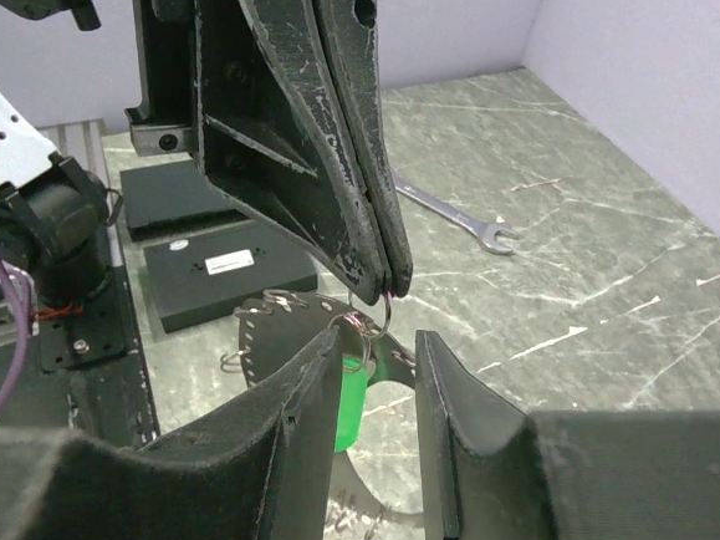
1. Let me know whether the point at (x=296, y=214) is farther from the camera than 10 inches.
no
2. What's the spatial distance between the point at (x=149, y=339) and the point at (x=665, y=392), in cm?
51.3
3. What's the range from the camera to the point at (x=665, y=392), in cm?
51.8
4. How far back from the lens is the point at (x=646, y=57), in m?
0.727
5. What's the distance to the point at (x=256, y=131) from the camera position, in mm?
172
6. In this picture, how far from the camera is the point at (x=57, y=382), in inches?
19.6
